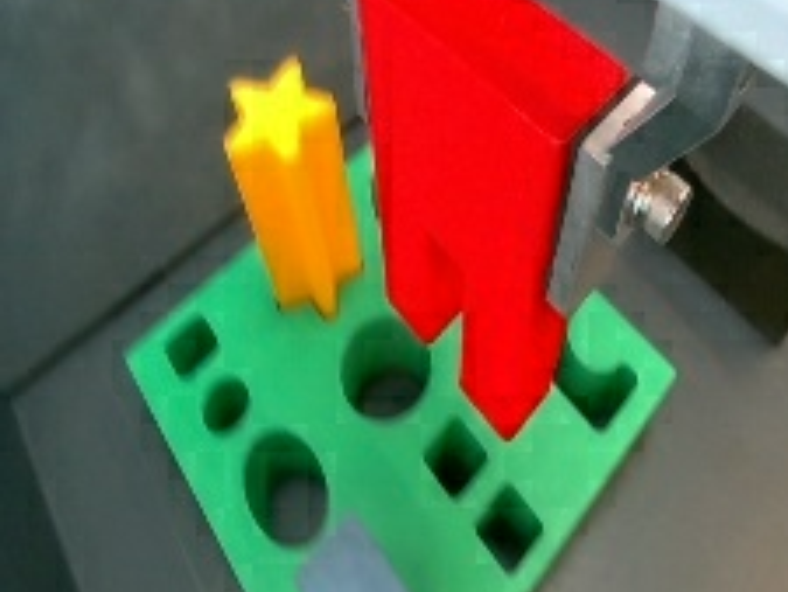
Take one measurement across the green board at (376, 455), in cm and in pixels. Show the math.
Real size ≈ 24.2 cm
Edge pixels: (173, 315), (545, 571)
Size in pixels = √((545 − 173)² + (571 − 315)²) = 452 px
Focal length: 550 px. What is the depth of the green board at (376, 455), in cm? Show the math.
Depth = focal length × real size / size in pixels = 550 × 24.2 / 452 = 29.4 cm
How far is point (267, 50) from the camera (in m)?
0.43
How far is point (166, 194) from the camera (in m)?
0.40
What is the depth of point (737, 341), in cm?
37.9
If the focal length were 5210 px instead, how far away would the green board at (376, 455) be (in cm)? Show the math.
Depth = focal length × real size / size in pixels = 5210 × 24.2 / 452 = 278.9 cm
